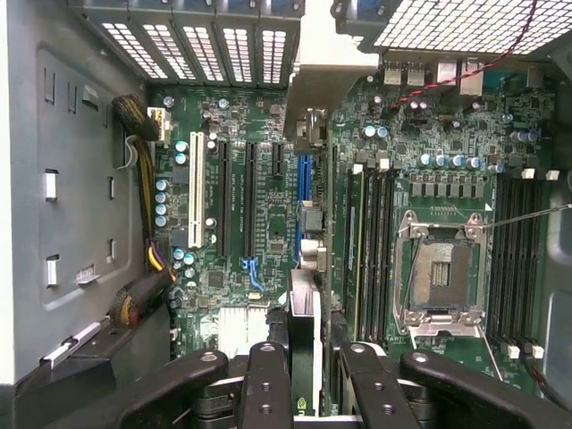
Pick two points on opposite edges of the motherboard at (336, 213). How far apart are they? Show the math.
Real span ≈ 31.6 cm
Edges: (156, 196), (545, 233)
Apparent span = √((545 − 156)² + (233 − 196)²) = 391 px
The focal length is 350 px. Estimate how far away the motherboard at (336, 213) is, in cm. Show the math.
Distance = focal length × real span ÷ apparent span = 350 × 31.6 ÷ 391 = 28.3 cm
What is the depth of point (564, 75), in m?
0.264
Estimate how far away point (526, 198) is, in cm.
28.6
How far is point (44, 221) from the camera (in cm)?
14.9
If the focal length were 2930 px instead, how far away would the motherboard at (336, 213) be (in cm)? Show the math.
Distance = focal length × real span ÷ apparent span = 2930 × 31.6 ÷ 391 = 236.8 cm
